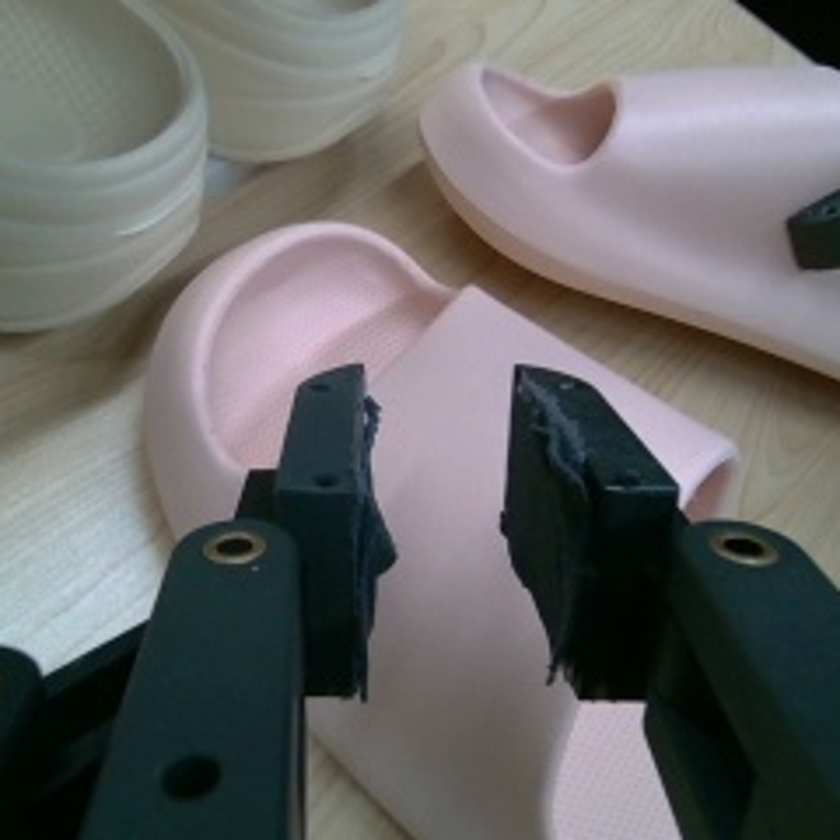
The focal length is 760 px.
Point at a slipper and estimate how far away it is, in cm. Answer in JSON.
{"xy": [628, 183], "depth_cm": 24.2}
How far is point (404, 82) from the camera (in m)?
0.326
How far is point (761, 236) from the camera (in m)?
0.253
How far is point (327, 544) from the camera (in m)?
0.079
